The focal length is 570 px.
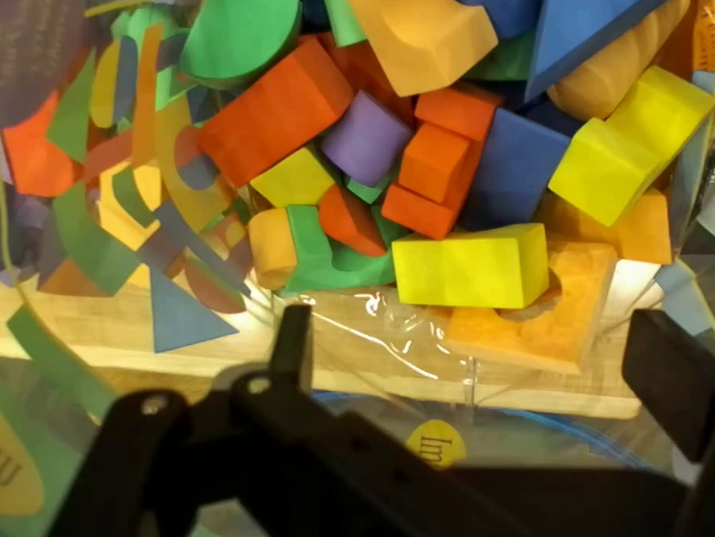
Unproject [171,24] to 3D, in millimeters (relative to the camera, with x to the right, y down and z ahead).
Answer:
(-85, -112, 263)

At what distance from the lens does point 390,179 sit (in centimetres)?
32.0

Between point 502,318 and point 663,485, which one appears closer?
point 663,485

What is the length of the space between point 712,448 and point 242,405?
80 millimetres

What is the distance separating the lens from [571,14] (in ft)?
0.77

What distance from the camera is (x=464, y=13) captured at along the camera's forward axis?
0.827 ft

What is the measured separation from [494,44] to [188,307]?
0.601 feet

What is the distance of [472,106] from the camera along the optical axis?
0.27m

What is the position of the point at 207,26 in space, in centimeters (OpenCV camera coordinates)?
(-7.1, -11.5, 27.2)

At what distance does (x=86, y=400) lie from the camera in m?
0.21

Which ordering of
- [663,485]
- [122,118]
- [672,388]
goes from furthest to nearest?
[122,118] → [672,388] → [663,485]

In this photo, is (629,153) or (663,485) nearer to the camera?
(663,485)

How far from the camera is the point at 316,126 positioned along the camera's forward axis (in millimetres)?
286

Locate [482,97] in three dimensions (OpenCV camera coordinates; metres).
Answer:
(0.060, -0.083, 0.276)

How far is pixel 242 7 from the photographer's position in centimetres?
27.1

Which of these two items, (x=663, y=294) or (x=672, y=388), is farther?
(x=663, y=294)

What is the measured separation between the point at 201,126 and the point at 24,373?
0.544 feet

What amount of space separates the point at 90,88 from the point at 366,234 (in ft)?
0.52

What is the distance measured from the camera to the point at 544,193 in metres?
0.29

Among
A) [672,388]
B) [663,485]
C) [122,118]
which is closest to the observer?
[663,485]

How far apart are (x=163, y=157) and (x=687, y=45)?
0.900ft

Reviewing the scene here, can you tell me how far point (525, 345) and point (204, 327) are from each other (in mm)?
160

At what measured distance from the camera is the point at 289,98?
0.28 metres
